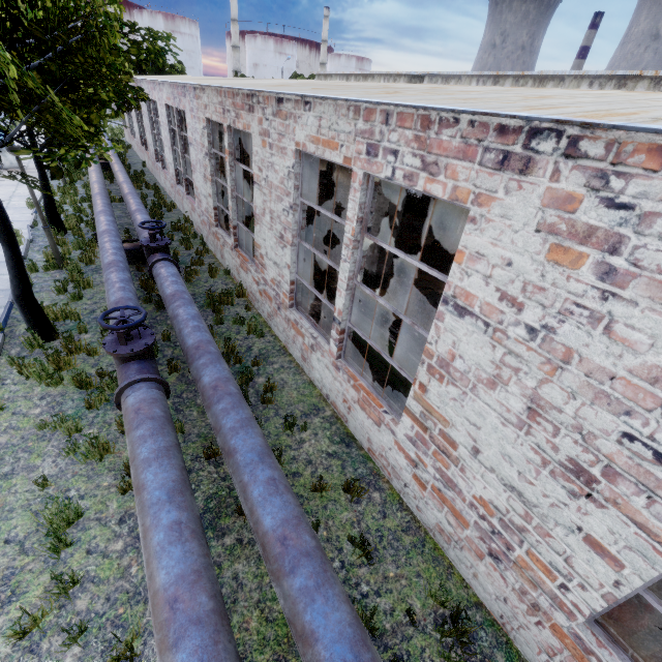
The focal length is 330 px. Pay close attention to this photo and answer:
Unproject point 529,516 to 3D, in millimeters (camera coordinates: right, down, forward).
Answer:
(1989, 1865, 3324)

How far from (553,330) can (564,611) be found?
2817 mm

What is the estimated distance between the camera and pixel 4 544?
13.5ft

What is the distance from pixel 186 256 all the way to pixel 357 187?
9.14 metres

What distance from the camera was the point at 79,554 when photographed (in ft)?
13.5

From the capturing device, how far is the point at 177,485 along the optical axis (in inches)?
146

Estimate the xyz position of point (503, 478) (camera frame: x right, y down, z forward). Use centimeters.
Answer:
(181, 155, 349)

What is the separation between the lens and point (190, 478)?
16.7 feet

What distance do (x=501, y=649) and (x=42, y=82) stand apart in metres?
9.26

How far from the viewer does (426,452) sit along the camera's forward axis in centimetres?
445

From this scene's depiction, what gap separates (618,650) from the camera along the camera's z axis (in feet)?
9.84

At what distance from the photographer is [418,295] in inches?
398

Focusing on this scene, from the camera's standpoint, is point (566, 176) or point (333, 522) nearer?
point (566, 176)

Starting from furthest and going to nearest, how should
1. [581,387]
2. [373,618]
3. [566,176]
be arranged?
[373,618] > [581,387] > [566,176]

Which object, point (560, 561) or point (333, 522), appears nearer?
point (560, 561)

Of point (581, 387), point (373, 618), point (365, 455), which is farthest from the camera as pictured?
point (365, 455)

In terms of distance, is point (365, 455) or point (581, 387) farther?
point (365, 455)

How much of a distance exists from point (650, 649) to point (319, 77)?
50.7m

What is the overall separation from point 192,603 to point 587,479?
138 inches

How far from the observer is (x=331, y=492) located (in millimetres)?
5133

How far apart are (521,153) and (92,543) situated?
6.37 meters

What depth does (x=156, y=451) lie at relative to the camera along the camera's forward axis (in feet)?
13.1

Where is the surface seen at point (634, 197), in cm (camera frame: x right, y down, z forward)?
(196, -86, 214)
